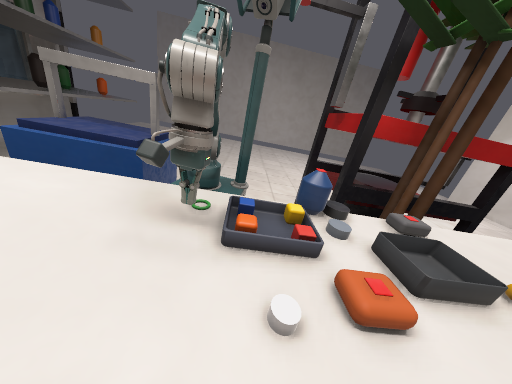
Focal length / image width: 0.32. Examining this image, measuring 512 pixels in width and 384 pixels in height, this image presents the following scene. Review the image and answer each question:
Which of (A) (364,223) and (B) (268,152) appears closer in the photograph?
(A) (364,223)

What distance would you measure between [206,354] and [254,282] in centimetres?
9.9

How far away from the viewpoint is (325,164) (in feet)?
6.85

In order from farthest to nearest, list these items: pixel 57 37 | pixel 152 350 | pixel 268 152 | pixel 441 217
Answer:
pixel 268 152, pixel 57 37, pixel 441 217, pixel 152 350

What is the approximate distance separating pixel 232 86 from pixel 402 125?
832.6 centimetres

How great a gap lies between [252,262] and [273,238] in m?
0.05

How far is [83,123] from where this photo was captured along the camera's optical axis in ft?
3.48

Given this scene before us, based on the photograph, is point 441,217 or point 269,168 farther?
point 269,168

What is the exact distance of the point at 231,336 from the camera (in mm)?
191

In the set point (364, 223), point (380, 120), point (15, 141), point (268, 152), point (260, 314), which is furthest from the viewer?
point (268, 152)

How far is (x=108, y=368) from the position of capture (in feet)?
0.50

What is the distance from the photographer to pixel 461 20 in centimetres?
92.4

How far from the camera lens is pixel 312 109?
859.1 cm

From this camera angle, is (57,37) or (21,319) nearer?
(21,319)

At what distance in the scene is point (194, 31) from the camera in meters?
0.28

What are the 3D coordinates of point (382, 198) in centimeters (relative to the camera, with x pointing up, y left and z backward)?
(-5.1, -98.6, -142.5)

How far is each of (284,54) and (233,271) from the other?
31.404 feet

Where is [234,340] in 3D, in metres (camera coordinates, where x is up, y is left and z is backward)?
(-0.153, 0.022, -0.189)

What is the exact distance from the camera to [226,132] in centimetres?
885.7

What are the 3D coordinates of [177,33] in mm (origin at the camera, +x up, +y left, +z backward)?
(6321, 3131, -7290)

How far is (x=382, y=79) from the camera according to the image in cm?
111.7

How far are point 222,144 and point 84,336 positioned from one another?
641.9 cm

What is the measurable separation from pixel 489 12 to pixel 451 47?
90.8 centimetres
